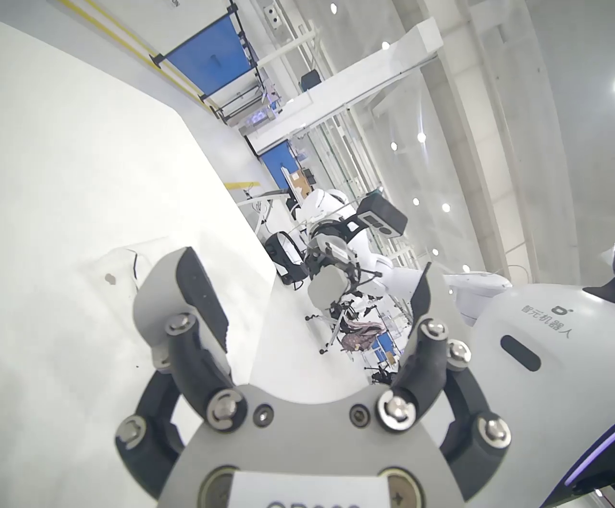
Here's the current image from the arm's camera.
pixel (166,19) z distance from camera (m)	2.11
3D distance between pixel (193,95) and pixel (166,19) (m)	1.42
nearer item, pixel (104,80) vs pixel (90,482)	pixel (90,482)
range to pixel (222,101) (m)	4.22
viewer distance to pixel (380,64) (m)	3.81
